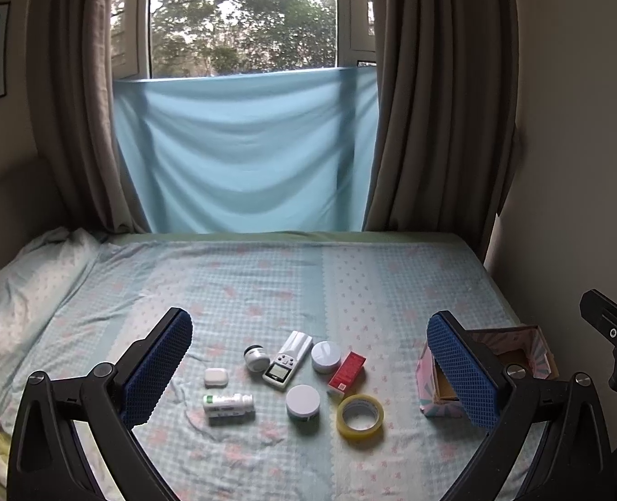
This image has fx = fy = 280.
Give the depth of the surface at (267, 306) relative to the camera. (in mm) Answer in a sentence.
The surface at (267, 306) lies at roughly 788 millimeters from the camera.
What's the 3D distance the surface at (378, 72) to the surface at (337, 461)? (in mm) Answer in a sentence.
Between the surface at (378, 72) and the surface at (337, 461), the distance is 1132 millimeters.
Which lies at the greater depth: the surface at (268, 467) or the surface at (299, 212)? Answer in a sentence.
Of the surface at (268, 467) and the surface at (299, 212), the one farther from the camera is the surface at (299, 212).
Verify: the surface at (521, 332) has smaller depth from the camera than the surface at (261, 105).
Yes
What depth does the camera see the surface at (337, 461) at? (in mm) Answer in a sentence.
In camera coordinates, the surface at (337, 461) has a depth of 432 millimeters.
Please tell me the depth of the surface at (378, 72) as seen from the camera. (in mm) Answer in a sentence.
The camera is separated from the surface at (378, 72) by 832 millimeters.
